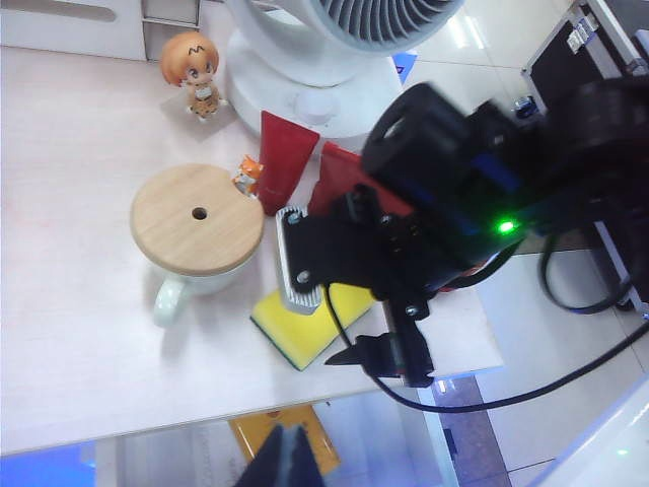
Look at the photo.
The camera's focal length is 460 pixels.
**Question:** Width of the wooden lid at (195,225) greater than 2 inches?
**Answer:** yes

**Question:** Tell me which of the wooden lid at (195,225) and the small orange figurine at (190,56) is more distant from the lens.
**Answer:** My answer is the small orange figurine.

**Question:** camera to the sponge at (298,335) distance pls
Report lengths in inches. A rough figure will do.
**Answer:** Somewhere near 16 inches.

